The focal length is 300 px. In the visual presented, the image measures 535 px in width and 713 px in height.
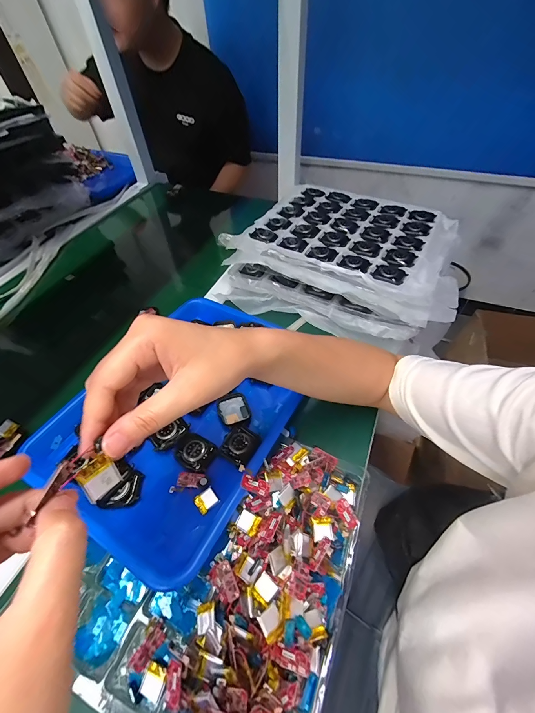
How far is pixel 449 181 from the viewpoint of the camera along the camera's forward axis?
79.1 centimetres

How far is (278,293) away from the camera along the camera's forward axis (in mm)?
485

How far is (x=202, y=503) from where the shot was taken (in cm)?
29.8

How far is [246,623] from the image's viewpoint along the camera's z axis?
242mm

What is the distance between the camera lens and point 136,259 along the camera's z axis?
45.19 inches

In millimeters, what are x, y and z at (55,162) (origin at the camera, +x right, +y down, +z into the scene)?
(-443, -405, 617)

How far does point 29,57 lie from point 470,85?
1.52 m

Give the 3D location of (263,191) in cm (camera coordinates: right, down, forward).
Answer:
(-1.5, -60.8, 108.5)

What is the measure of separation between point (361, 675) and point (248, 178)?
1264 mm

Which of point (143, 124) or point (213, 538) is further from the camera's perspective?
point (143, 124)

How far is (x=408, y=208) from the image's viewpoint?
0.50m

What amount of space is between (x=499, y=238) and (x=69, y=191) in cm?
119.0

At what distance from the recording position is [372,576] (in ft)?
1.46

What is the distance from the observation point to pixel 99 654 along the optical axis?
0.25 meters

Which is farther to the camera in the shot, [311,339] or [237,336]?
[311,339]

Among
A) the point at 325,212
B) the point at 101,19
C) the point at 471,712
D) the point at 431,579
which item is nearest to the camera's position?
the point at 471,712

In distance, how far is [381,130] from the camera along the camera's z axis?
28.35 inches

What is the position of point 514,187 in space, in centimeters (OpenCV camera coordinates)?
(61.3, -42.0, 73.4)

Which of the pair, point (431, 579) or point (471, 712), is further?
point (431, 579)

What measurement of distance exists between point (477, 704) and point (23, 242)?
36.32 inches

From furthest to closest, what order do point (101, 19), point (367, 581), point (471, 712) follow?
point (101, 19)
point (367, 581)
point (471, 712)

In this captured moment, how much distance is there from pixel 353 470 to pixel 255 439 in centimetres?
11.6

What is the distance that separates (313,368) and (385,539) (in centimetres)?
29.0
